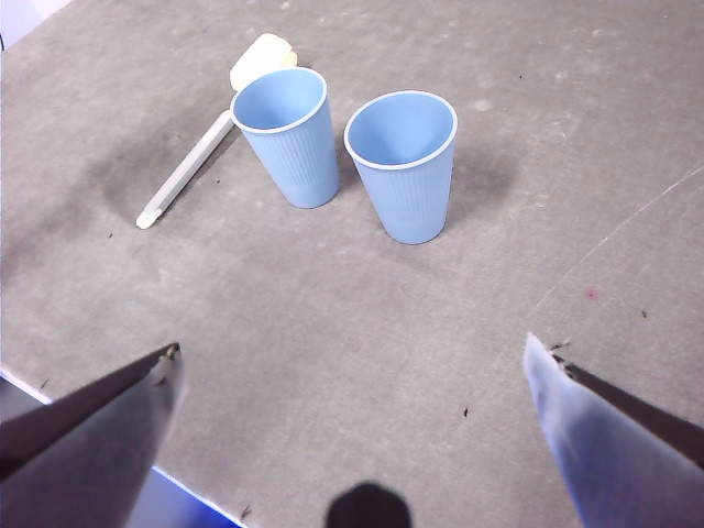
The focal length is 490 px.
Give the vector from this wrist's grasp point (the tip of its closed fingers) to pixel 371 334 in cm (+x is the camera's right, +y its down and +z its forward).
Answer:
(0.8, 3.2, 25.7)

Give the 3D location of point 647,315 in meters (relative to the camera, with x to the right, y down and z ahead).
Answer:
(0.204, 0.038, 0.355)

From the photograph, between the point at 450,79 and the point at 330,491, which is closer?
the point at 330,491

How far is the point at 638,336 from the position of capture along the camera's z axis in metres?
0.348

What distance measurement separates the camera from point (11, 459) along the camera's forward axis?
72 mm

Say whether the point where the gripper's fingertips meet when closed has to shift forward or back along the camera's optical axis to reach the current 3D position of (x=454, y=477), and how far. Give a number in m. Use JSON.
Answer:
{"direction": "forward", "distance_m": 0.188}

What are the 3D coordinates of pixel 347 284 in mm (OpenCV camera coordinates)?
(-12, 19, 422)

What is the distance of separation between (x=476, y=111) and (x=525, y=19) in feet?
0.526

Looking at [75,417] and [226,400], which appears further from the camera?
[226,400]

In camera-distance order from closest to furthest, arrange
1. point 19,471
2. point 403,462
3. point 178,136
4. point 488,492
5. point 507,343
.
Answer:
point 19,471
point 488,492
point 403,462
point 507,343
point 178,136

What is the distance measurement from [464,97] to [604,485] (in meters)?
0.478

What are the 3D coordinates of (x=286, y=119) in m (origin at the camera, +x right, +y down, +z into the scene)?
(-0.068, -0.130, 0.452)

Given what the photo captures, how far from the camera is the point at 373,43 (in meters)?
0.606

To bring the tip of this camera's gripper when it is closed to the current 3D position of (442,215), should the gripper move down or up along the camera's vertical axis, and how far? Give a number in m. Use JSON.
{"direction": "up", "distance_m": 0.065}

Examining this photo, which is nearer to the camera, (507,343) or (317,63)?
(507,343)

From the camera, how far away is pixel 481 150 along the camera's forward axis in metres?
0.475

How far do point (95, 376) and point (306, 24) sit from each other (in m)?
0.499

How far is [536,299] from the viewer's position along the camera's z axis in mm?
379

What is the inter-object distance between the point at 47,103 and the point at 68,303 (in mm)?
357

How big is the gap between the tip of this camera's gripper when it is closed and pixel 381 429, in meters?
0.233

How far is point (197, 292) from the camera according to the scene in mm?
447

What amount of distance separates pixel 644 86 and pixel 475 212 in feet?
0.706

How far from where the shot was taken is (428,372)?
364mm

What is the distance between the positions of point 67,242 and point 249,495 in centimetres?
33.7

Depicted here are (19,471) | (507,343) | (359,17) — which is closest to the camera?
(19,471)

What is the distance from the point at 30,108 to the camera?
674 mm

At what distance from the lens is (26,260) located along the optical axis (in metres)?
0.509
